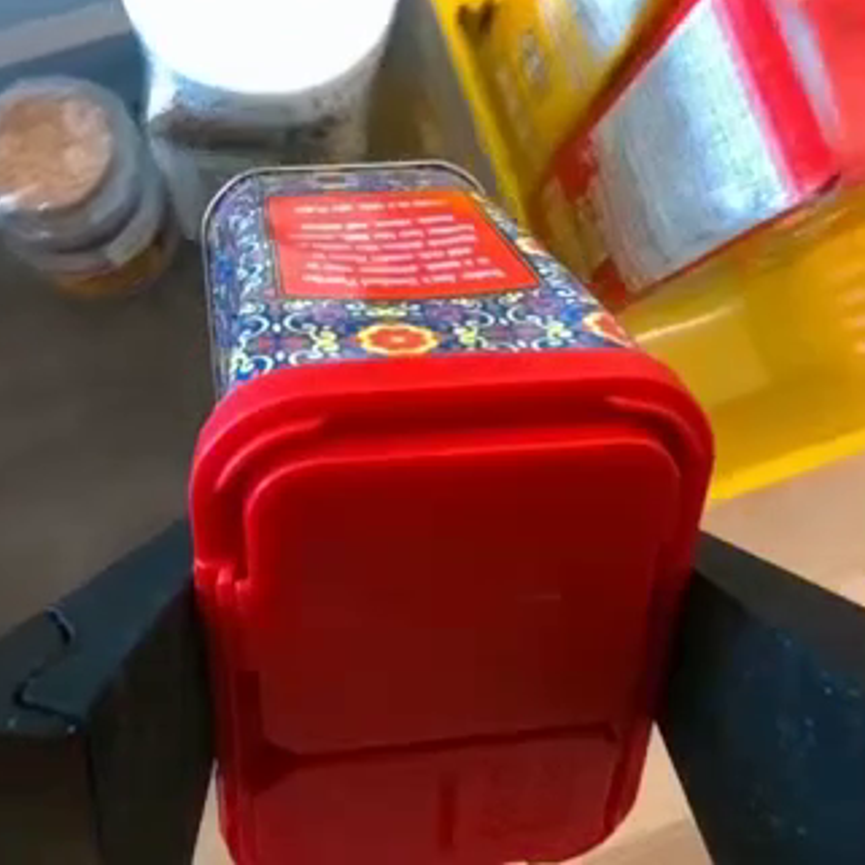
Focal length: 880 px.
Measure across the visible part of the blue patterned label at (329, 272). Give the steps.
True span ≈ 4.0 cm
Edge pixels: (207, 287), (539, 247)
Apparent span = √((539 − 207)² + (287 − 247)²) = 334 px
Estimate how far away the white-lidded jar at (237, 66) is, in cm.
13.8
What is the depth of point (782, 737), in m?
0.072
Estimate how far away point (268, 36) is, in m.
0.135
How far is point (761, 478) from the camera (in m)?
0.187
